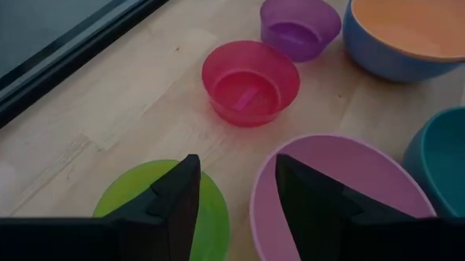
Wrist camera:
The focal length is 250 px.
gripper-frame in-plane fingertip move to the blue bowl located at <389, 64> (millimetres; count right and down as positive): (204, -17)
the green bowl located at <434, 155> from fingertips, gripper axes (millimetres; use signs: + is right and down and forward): (246, 81, 169)
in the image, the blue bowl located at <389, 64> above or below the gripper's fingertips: above
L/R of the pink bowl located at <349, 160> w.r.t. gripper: right
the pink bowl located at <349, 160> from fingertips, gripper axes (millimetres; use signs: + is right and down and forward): (120, 64, 124)
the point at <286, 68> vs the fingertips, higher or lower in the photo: higher
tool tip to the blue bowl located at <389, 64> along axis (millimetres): 222
